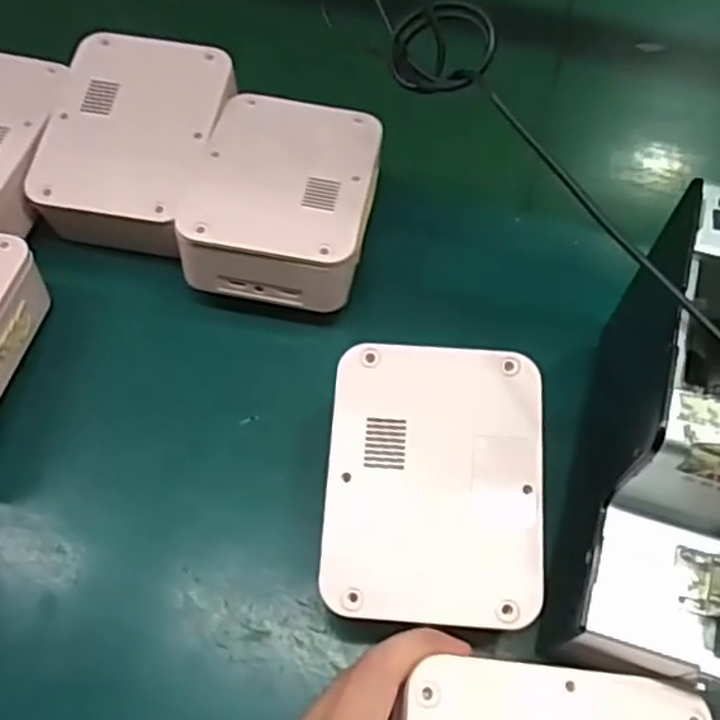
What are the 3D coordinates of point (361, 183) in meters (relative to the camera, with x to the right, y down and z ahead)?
(0.001, -0.101, 0.434)

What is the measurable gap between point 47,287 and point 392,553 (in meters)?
0.258

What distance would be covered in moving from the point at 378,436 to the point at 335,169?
0.551ft

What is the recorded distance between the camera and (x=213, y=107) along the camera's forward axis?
45.5 cm

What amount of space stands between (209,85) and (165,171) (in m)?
0.065

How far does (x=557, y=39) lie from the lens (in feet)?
1.918

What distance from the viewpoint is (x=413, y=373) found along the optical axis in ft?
1.199

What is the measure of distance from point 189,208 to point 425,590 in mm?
236

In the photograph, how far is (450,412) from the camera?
35.6 centimetres

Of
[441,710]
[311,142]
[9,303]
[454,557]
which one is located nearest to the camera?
[441,710]

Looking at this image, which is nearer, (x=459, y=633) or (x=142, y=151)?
(x=459, y=633)

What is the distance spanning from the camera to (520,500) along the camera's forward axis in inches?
13.52

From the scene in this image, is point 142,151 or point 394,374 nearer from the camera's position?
point 394,374

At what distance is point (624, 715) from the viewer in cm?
31.1

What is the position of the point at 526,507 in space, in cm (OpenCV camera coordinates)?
(7.5, 6.6, 34.2)

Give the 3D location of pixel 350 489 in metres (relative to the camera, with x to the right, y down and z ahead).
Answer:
(-0.004, 0.059, 0.347)

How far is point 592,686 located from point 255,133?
1.110ft

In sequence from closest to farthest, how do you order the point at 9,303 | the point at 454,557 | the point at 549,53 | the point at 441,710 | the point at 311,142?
1. the point at 441,710
2. the point at 454,557
3. the point at 9,303
4. the point at 311,142
5. the point at 549,53

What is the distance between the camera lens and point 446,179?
2.144 ft

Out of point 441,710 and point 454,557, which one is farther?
point 454,557

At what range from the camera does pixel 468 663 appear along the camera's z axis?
313 millimetres

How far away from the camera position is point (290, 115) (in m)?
0.458

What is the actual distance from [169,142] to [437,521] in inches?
10.48
